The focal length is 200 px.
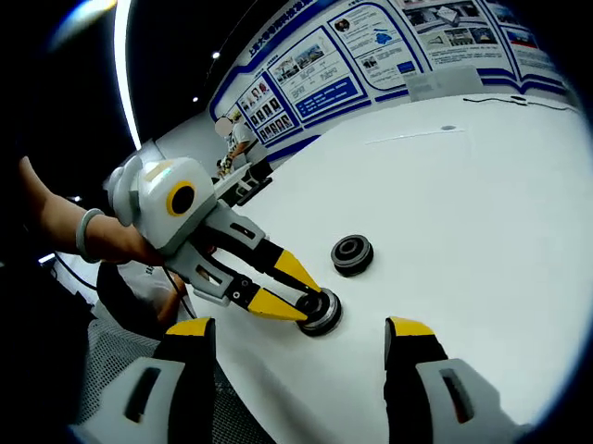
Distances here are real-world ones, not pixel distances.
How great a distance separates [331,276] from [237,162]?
8.381 feet

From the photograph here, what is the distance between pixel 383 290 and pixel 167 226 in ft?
0.596

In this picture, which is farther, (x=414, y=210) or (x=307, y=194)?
(x=307, y=194)

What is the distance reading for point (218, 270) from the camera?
5.86 inches

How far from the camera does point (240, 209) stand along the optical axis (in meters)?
0.620

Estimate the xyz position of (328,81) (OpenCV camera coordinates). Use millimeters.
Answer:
(341, -1765, 1853)

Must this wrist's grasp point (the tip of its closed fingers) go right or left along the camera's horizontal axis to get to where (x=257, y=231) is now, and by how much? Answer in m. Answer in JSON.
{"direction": "left", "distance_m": 0.043}

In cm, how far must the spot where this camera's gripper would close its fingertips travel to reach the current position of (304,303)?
3.8

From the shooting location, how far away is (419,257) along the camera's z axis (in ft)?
0.513

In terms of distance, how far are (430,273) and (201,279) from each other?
19.1cm

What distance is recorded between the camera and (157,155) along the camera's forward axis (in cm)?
328.8

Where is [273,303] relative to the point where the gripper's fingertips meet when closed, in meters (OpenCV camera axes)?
(-0.024, -0.003, 0.018)

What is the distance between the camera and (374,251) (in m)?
0.195

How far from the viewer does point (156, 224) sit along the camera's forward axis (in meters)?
0.112

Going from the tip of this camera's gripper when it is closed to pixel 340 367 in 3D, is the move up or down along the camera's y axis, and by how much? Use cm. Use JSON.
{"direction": "down", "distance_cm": 4.3}

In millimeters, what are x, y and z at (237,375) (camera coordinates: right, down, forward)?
(-63, 148, 149)

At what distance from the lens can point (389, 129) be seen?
0.515 metres

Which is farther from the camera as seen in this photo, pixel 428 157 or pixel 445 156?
pixel 428 157

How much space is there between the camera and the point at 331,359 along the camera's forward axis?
128 millimetres

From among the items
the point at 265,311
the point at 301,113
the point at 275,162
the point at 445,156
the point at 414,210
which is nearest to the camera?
the point at 265,311

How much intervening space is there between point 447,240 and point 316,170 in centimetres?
41.7

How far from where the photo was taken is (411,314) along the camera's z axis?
0.121m

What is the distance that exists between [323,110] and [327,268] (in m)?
2.603

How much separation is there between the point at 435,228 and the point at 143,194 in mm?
258

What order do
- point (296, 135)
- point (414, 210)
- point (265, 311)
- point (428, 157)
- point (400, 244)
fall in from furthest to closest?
1. point (296, 135)
2. point (428, 157)
3. point (414, 210)
4. point (400, 244)
5. point (265, 311)

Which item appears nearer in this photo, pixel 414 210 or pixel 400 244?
pixel 400 244

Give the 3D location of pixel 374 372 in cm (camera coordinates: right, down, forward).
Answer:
(5.2, 10.0, 10.2)
